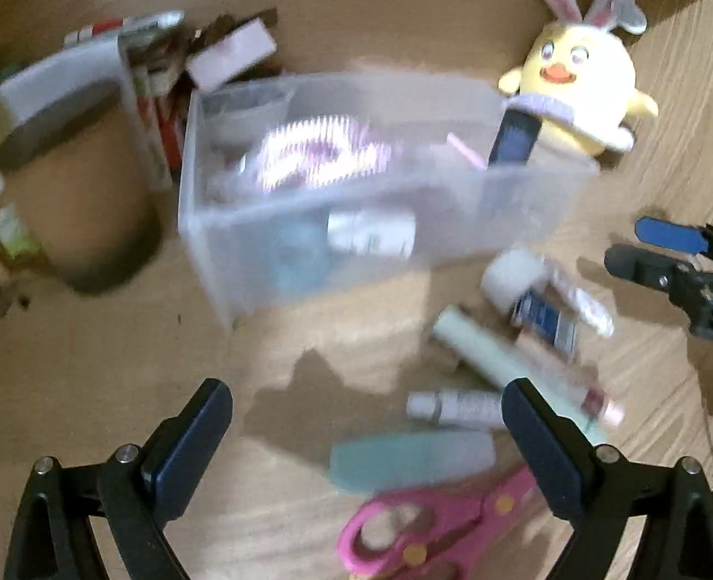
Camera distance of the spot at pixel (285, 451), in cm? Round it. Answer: 14
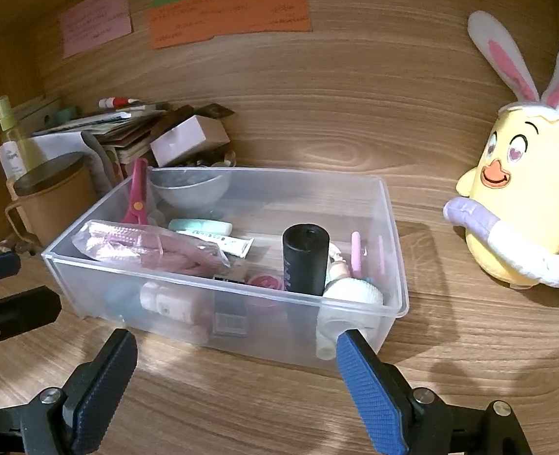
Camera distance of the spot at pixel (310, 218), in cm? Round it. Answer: 30
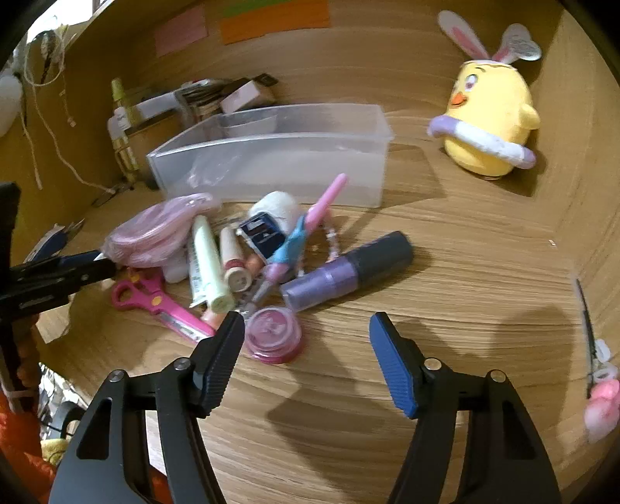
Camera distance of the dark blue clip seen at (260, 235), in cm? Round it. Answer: 16
